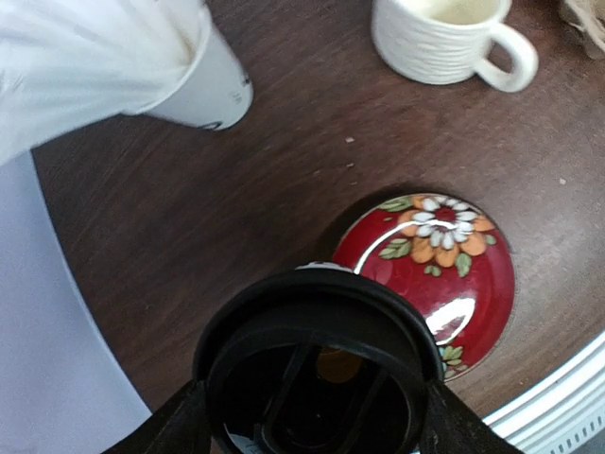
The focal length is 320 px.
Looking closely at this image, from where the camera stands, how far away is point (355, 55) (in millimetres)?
247

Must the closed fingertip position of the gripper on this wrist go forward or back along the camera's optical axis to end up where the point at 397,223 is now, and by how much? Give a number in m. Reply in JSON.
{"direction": "forward", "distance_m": 0.148}

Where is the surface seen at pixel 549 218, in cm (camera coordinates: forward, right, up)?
(22.2, 20.6, 1.6)

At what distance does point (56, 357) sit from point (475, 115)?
53.5cm

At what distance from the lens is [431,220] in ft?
0.774

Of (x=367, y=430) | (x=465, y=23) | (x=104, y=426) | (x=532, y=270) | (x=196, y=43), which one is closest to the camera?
(x=367, y=430)

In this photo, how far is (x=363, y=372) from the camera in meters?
0.089

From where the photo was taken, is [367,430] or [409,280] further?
[409,280]

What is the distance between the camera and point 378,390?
0.283 feet

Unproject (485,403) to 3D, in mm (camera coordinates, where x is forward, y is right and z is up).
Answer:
(242, 165, -158)

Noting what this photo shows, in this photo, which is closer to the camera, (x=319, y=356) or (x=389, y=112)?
(x=319, y=356)

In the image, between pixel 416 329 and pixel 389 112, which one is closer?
pixel 416 329

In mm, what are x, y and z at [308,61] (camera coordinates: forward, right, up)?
(256, -2, 157)

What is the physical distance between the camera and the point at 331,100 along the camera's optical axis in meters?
0.254

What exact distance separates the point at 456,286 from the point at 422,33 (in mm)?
189

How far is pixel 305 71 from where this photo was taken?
25.7 cm

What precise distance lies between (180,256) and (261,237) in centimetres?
8.9

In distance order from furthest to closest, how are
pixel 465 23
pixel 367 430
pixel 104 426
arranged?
pixel 104 426, pixel 465 23, pixel 367 430

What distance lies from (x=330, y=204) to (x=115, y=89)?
7.13 inches

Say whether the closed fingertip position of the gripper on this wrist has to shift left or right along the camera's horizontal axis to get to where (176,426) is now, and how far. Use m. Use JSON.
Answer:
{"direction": "left", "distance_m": 0.035}

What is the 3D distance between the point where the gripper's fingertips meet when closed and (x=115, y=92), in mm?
174

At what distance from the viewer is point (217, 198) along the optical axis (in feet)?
0.922

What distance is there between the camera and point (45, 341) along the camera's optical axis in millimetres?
296

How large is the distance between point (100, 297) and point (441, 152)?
398 mm

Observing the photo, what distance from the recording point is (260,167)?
27.1 cm

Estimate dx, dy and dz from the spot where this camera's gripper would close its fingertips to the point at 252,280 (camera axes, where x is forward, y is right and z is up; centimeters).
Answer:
(18.6, -5.3, 1.4)

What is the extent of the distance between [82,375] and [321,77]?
0.452 meters
